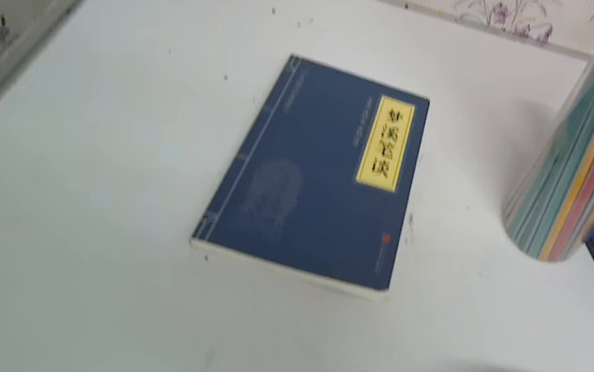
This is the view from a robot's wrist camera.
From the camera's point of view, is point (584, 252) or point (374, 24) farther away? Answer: point (374, 24)
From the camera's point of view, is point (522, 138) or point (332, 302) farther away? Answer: point (522, 138)
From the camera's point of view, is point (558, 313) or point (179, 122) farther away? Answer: point (179, 122)
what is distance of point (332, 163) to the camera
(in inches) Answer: 14.8
